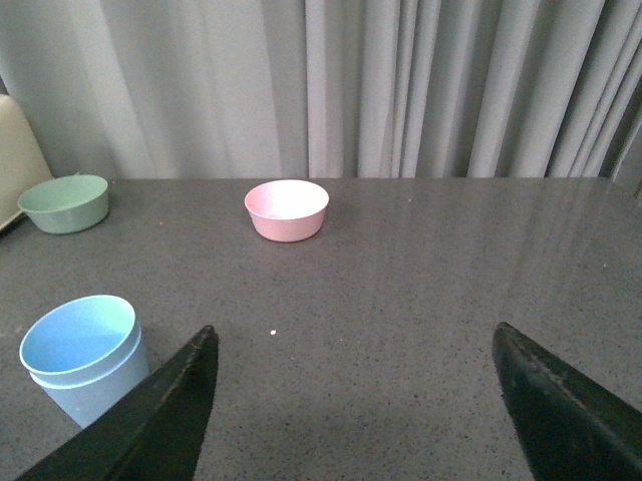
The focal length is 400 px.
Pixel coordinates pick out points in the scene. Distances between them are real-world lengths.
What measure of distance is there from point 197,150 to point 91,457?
74.1cm

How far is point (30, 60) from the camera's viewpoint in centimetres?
64.5

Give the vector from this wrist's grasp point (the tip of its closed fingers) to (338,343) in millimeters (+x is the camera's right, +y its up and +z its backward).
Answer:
(10, -77, -306)

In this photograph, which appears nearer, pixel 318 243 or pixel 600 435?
pixel 600 435

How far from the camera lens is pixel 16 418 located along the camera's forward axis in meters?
0.337

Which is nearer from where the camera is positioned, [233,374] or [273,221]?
[233,374]

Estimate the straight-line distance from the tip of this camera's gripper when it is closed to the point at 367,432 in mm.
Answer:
264

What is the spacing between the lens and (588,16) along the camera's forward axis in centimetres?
56.7

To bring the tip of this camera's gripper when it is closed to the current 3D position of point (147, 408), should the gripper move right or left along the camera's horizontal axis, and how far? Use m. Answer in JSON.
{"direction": "left", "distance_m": 0.038}

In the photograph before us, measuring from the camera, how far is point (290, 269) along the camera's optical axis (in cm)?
51.1

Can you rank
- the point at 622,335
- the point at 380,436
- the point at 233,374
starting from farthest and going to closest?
1. the point at 622,335
2. the point at 233,374
3. the point at 380,436

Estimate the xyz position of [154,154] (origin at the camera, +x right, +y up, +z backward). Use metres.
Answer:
(-0.303, 0.165, -0.725)

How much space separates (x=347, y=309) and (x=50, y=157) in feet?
2.110

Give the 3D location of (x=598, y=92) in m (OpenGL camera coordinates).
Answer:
(0.442, 0.244, -0.631)

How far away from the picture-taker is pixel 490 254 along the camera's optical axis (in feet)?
1.777

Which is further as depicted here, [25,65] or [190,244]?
[25,65]

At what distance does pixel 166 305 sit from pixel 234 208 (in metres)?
0.235

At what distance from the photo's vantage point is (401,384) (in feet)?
1.200

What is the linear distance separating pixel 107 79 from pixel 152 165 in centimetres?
15.8

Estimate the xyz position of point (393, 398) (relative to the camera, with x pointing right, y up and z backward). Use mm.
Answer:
(64, -136, -354)

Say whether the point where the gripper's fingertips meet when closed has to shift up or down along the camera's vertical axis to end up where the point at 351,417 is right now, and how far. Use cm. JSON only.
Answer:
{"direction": "down", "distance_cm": 12.4}

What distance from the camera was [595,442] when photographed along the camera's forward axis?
0.222ft

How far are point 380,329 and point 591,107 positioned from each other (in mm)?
541

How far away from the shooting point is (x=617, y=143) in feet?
2.325

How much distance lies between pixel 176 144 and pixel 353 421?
1.949ft

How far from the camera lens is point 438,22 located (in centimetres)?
60.3

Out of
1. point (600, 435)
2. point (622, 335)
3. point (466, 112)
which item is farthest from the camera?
point (466, 112)
